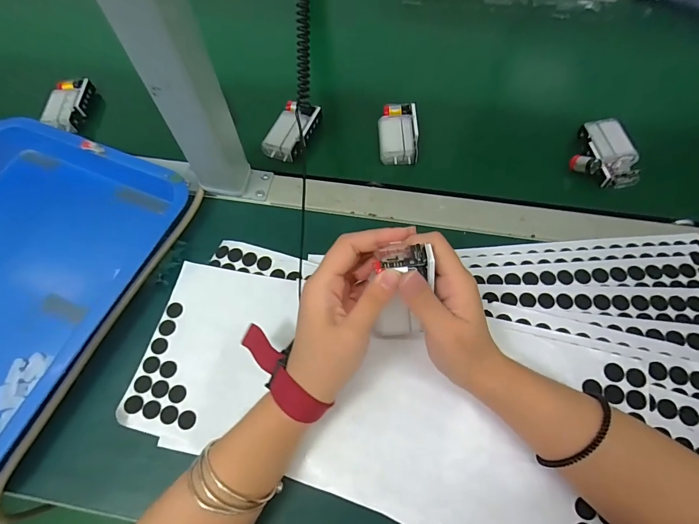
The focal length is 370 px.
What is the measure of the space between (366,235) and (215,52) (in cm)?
33.6

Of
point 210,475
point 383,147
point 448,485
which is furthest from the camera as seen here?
point 383,147

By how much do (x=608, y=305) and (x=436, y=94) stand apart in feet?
1.723

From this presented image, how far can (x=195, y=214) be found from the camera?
1.322 feet

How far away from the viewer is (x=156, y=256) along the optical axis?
1.230 feet

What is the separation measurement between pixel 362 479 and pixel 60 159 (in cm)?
46.3

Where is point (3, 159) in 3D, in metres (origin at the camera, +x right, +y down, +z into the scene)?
(-0.393, -0.117, 0.424)

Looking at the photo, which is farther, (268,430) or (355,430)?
(355,430)

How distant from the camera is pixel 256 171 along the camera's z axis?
0.422 m

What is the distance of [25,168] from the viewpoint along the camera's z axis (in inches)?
16.82

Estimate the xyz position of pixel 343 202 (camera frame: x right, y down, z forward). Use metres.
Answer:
(-0.007, -0.063, 0.401)

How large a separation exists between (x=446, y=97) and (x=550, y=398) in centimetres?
60.1

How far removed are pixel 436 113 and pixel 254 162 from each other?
44.5cm

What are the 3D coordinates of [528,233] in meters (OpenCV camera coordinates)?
(0.184, -0.029, 0.384)

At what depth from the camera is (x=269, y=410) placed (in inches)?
10.24

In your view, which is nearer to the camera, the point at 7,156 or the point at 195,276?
the point at 195,276

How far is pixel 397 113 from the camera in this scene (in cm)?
43.3

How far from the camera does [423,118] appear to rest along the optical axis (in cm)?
74.1

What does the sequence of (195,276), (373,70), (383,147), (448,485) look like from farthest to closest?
1. (373,70)
2. (383,147)
3. (195,276)
4. (448,485)

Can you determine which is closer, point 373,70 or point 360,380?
point 360,380

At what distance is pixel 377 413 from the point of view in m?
0.293

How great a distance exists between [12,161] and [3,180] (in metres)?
0.024

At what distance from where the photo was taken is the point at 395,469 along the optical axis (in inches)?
10.94
